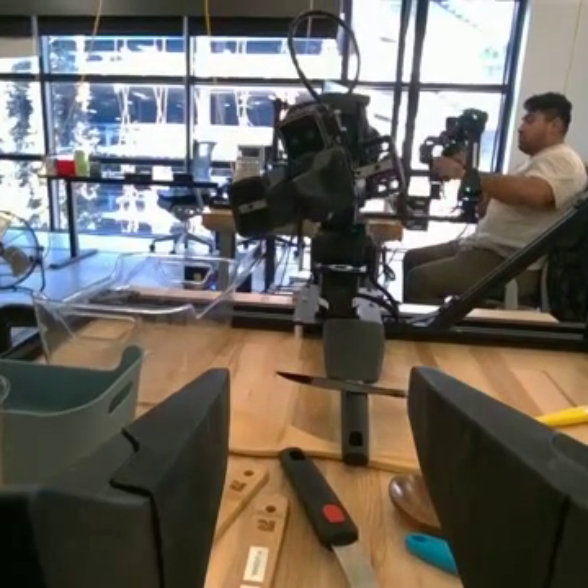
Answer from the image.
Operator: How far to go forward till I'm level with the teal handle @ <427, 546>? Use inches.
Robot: About 6.9in, forward only.
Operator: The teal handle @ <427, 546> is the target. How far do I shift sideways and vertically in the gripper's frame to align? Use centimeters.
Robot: The gripper should go 8.9cm to the right and 21.8cm down.
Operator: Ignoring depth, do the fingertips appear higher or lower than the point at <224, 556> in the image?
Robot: In the image, the fingertips appear higher than the point at <224, 556>.
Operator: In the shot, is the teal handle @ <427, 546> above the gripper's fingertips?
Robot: No.
